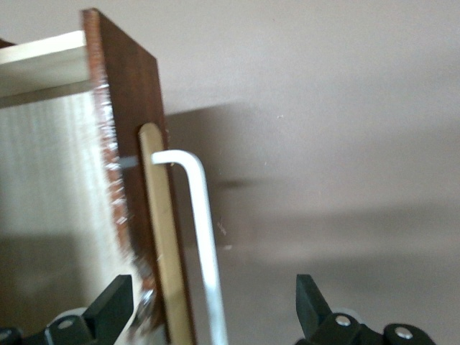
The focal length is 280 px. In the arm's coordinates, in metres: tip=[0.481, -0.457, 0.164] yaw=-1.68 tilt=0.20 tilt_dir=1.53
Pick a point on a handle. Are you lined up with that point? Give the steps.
Handle: at (205, 236)
Spot straight below the gripper: (217, 276)
Offset right in the image ≈ -0.008 m
Offset up in the image ≈ 0.024 m
Image right, in the arm's axes = (cos(yaw), sin(yaw)) = (cos(-1.68), sin(-1.68)) = (-0.109, -0.994)
Image up, in the arm's axes = (-sin(yaw), cos(yaw)) = (0.994, -0.109)
Move = offset right × image right + offset up × image up = -0.008 × (-0.109, -0.994) + 0.024 × (0.994, -0.109) = (0.025, 0.005) m
New position = tip + move = (0.481, -0.457) + (0.025, 0.005) = (0.506, -0.452) m
Length of the move = √(0.025² + 0.005²) = 0.025 m
Lined up (within 0.02 m)? 0.025 ≥ 0.02, so no
